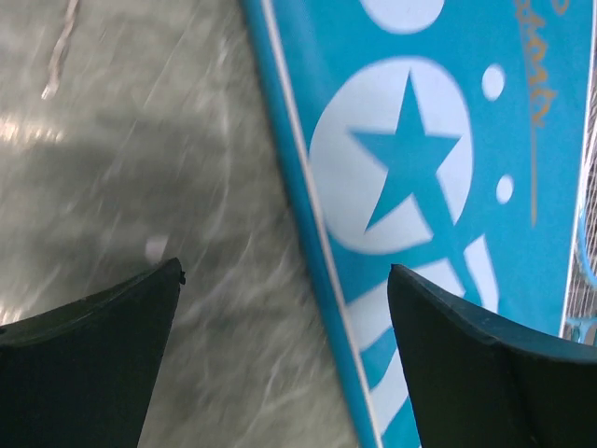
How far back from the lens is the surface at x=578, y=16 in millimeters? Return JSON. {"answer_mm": 224}
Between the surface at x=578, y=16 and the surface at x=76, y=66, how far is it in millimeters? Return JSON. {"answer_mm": 280}
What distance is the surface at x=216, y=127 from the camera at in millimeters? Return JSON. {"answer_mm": 154}
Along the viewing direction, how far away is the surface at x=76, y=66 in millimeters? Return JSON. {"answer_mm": 127}
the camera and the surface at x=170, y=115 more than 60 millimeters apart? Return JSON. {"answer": true}
